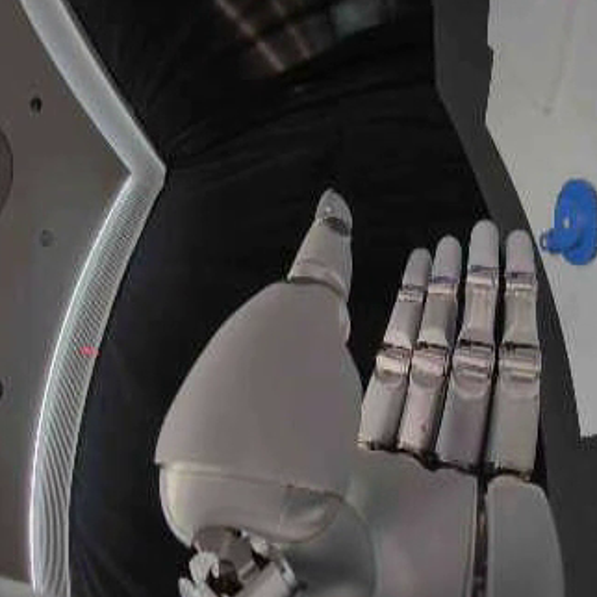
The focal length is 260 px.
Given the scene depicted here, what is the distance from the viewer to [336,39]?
0.911 meters

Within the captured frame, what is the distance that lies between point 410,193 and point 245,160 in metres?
0.904

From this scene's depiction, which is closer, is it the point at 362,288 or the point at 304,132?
the point at 362,288

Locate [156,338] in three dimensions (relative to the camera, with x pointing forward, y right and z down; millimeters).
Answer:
(1217, -740, 159)

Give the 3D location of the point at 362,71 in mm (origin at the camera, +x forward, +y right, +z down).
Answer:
(986, 266, -863)

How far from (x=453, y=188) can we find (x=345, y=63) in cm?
71.5

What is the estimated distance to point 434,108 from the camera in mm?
857

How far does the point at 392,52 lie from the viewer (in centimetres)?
86.7

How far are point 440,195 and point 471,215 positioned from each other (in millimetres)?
126

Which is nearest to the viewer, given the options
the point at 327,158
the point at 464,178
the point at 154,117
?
the point at 464,178

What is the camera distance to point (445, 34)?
381 mm

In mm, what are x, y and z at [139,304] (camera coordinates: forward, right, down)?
(1401, -967, 27)

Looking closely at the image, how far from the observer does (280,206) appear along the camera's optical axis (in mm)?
1057

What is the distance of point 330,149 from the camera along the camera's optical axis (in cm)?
103.5

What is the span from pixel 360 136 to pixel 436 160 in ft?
1.137

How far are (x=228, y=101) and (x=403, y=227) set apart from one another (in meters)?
1.166

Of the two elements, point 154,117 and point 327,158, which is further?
point 154,117

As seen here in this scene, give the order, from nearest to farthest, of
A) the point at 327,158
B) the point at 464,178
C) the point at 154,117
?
the point at 464,178
the point at 327,158
the point at 154,117

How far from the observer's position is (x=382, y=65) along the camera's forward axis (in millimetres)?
932

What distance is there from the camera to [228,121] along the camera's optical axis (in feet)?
4.570

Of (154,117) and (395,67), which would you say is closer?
(395,67)

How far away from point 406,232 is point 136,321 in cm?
148.4

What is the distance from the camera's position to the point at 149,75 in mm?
1227
